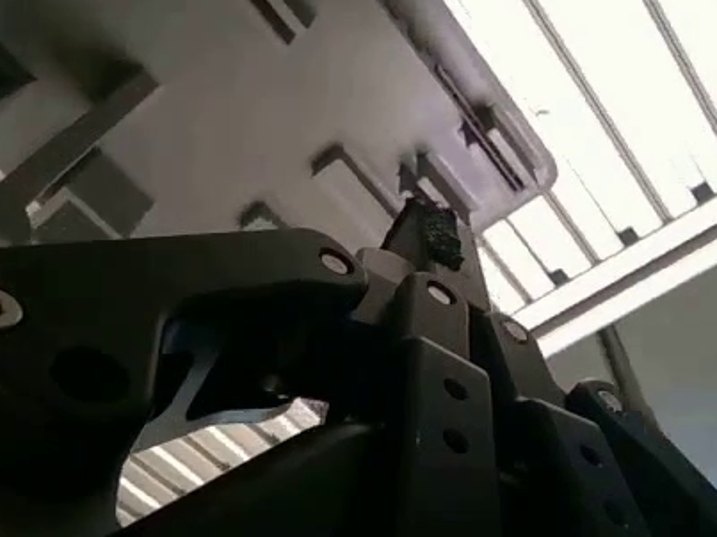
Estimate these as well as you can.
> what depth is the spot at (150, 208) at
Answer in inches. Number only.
13.3
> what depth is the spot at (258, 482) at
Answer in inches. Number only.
2.9
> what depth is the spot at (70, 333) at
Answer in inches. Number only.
2.9
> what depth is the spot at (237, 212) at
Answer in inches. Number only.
13.4
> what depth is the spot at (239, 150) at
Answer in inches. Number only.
12.7
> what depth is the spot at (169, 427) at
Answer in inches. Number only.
3.7
